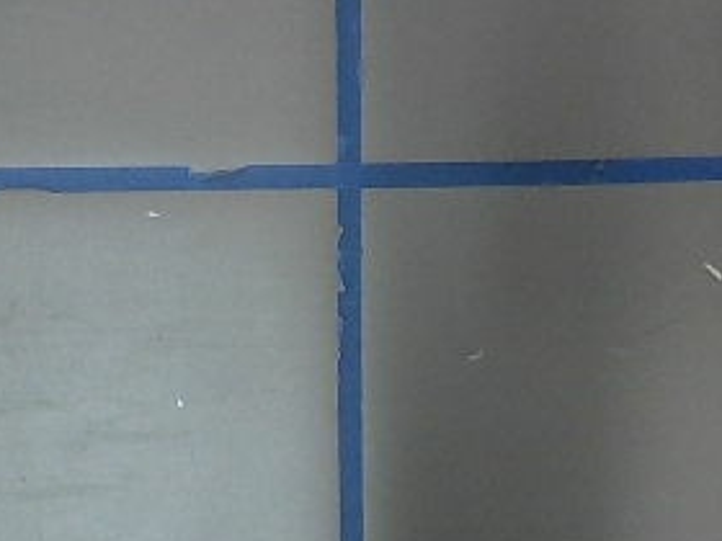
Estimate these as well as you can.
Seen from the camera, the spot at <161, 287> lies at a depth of 49.0 centimeters.
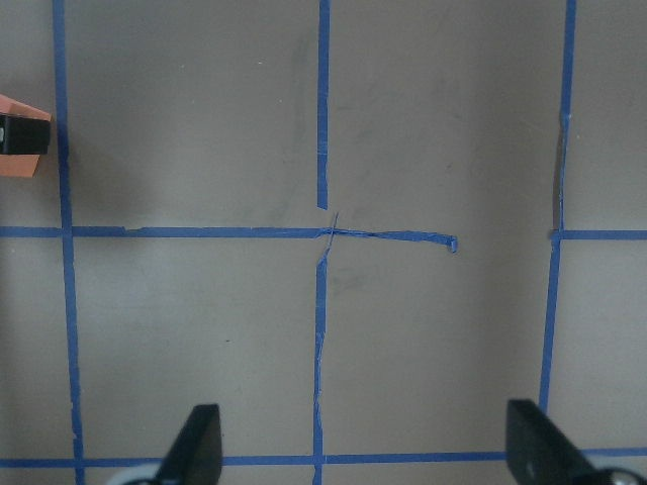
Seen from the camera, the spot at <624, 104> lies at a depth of 45.4 centimeters.
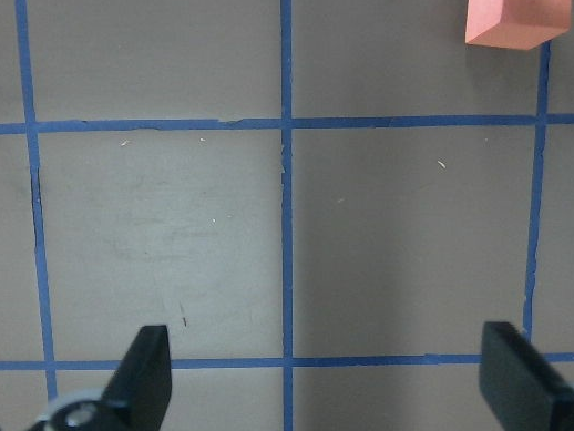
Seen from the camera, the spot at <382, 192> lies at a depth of 49.5 centimeters.
